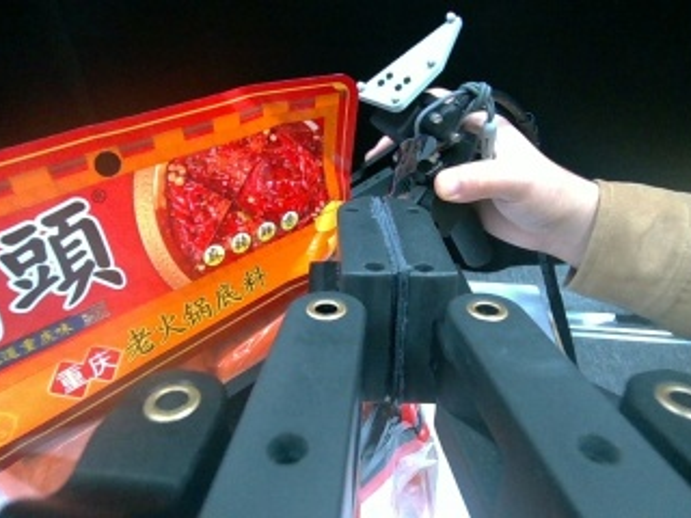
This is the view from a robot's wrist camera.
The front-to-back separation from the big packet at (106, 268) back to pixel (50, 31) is 89 cm.
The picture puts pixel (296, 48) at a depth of 90 cm.
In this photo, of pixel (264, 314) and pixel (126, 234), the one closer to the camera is pixel (126, 234).
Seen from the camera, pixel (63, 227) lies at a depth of 14 cm.
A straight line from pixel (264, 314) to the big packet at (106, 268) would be 7 cm long.
